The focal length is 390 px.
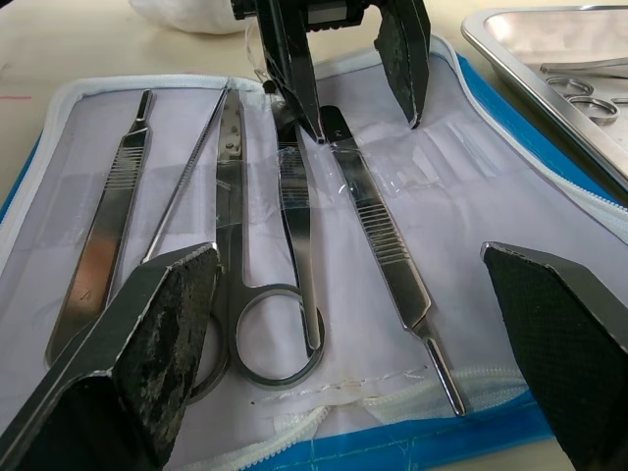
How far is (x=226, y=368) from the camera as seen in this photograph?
0.298 feet

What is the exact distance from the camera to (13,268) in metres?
0.106

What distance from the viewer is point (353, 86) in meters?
0.169

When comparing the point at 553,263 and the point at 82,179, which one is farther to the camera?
the point at 82,179

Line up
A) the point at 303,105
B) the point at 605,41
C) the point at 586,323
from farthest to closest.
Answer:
the point at 605,41 → the point at 303,105 → the point at 586,323

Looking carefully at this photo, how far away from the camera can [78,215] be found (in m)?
0.121

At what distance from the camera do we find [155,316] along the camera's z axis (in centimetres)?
6.4

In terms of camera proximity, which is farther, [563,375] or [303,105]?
[303,105]

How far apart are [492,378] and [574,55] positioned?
20.3 cm

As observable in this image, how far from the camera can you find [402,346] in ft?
0.304

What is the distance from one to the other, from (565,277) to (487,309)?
26 millimetres

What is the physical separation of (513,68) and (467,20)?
0.161ft

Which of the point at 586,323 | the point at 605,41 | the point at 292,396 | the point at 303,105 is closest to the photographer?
the point at 586,323

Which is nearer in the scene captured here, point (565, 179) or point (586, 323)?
point (586, 323)

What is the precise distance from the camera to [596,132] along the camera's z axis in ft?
0.435

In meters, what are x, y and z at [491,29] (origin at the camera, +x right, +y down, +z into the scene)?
(0.091, -0.105, 0.195)

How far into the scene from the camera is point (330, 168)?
136mm

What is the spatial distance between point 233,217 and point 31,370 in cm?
6.4

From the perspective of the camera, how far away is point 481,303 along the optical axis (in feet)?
0.316

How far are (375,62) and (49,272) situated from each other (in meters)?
0.152

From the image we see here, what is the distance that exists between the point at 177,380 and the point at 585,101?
0.192 m

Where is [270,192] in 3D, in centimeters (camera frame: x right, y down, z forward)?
(-1.5, -1.3, 12.9)

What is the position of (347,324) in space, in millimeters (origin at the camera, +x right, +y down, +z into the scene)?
(8, 23, 97)
